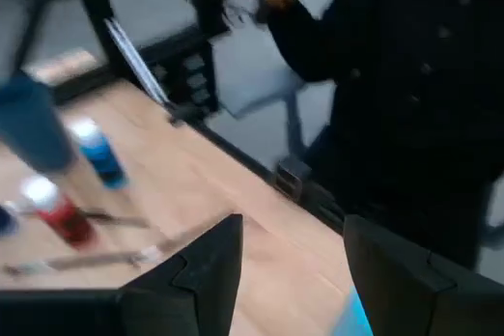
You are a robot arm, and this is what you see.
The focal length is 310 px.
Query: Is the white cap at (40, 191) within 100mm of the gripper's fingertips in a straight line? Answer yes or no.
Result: no
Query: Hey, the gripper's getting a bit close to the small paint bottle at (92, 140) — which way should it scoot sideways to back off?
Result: right
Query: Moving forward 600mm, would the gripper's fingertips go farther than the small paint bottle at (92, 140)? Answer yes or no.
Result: yes
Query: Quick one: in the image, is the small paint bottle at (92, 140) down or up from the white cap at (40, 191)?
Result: up
